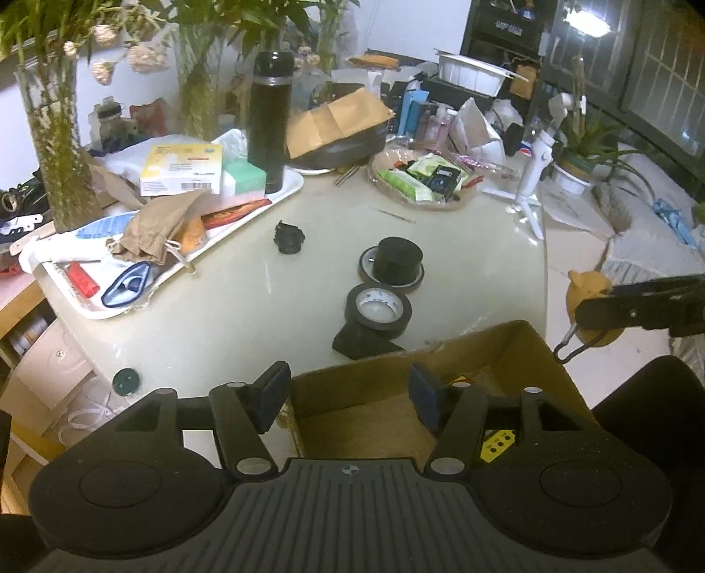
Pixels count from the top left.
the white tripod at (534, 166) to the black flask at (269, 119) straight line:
53.4 cm
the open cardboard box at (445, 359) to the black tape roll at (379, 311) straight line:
11.0 cm
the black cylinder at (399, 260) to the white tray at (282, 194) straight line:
24.2 cm
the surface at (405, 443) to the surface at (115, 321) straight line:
33.2 cm
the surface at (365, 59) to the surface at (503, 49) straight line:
72.6 cm
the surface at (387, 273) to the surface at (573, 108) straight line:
52.3 cm
